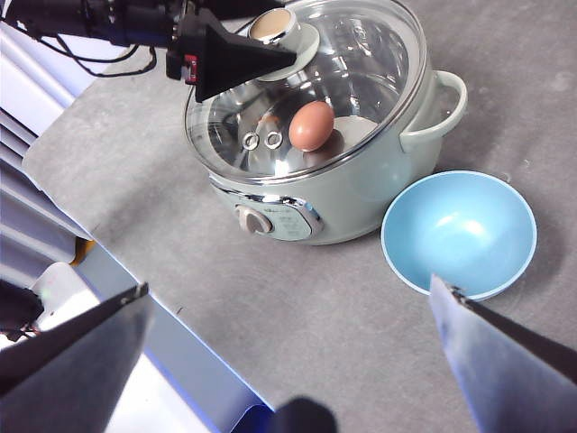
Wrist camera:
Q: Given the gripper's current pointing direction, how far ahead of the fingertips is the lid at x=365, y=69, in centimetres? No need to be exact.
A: 35 centimetres ahead.
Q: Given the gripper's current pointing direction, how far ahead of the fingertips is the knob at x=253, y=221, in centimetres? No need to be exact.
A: 23 centimetres ahead.
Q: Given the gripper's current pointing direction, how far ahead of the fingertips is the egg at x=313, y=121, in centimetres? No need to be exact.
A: 31 centimetres ahead.
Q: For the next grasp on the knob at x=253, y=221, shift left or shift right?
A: From what I can see, left.
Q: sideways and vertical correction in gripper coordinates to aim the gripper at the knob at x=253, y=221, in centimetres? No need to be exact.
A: You'd move 4 centimetres to the left and 7 centimetres down.
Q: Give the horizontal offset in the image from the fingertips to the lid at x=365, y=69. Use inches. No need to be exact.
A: That's 3 inches to the right.
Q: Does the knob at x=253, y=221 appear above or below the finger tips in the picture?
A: In the picture, the knob at x=253, y=221 is above the finger tips.
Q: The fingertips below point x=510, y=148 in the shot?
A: Yes.
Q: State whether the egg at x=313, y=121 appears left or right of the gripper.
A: The egg at x=313, y=121? right.
